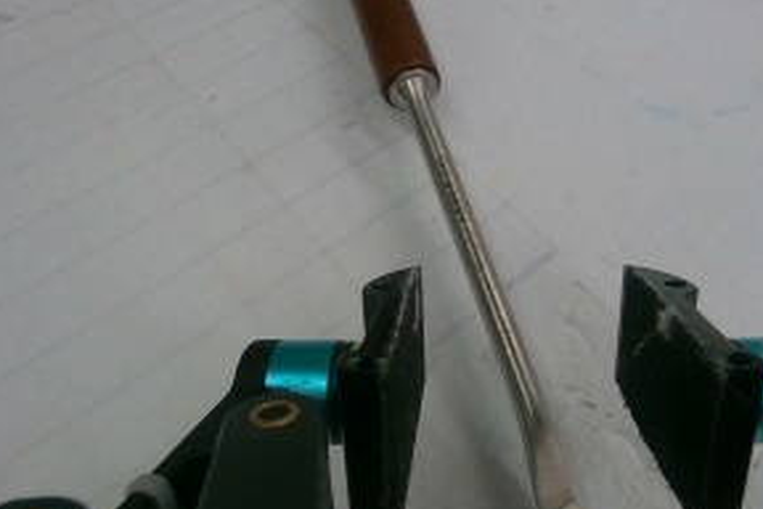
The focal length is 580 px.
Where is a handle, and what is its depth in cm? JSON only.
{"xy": [390, 33], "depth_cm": 15.8}
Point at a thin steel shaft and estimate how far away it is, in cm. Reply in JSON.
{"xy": [544, 452], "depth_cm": 12.7}
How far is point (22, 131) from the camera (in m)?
0.168
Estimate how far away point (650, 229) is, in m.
0.159
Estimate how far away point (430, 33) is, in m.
0.195
